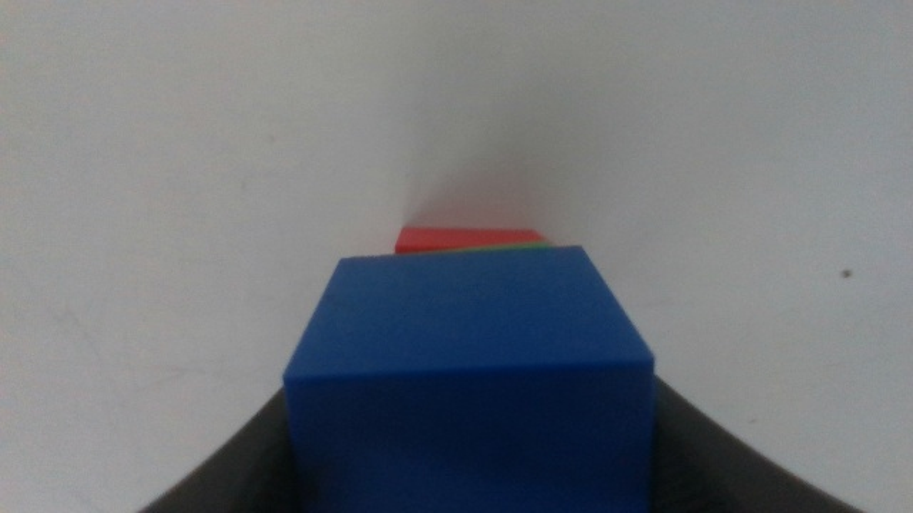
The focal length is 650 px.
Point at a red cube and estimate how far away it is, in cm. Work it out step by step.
Pixel: (468, 238)
Endpoints: (397, 240), (545, 240)
Size in pixels = 545 - 397 = 148 px
Real size ~ 5.6 cm
Distance = focal length * real size / size in pixels = 650 * 5.6 / 148 = 24.6 cm
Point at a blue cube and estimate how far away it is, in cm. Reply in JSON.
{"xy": [471, 372], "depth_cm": 9.9}
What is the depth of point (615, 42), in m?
0.245
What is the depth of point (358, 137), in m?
0.240
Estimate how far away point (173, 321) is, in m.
0.245
